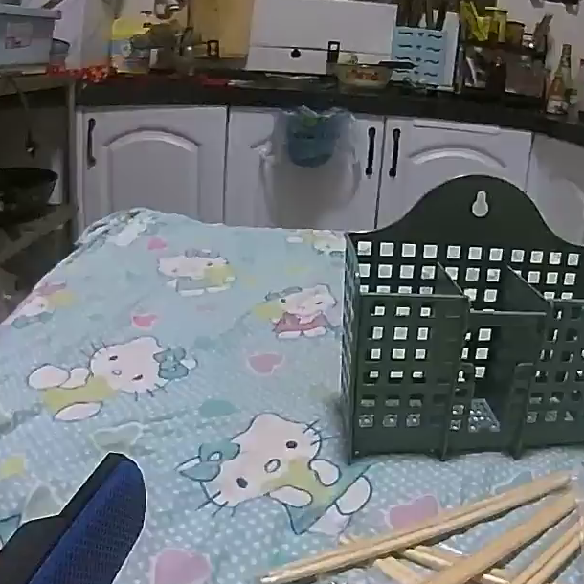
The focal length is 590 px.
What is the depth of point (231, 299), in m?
0.560
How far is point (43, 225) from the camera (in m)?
1.263
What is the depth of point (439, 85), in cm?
195.3
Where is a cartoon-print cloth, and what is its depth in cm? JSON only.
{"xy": [178, 343], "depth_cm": 46.5}
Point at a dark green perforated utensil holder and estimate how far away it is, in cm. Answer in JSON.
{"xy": [534, 329], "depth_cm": 33.6}
